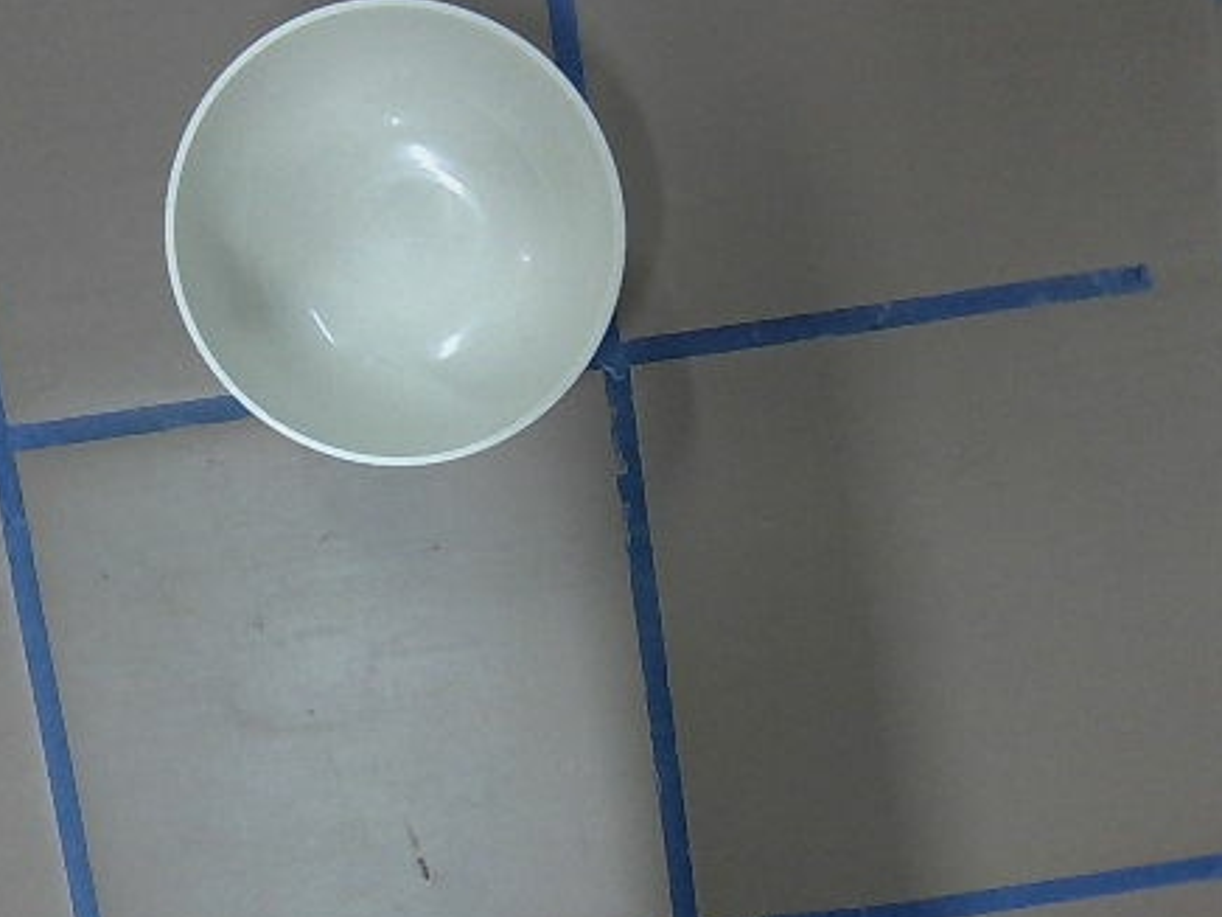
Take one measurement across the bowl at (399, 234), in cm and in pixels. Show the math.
True size ≈ 15.6 cm
Opposite edges: (166, 231), (623, 231)
Apparent size = 623 − 166 = 457 px
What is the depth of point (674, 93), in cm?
48.8
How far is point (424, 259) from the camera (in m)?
0.498
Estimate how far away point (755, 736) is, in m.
0.519
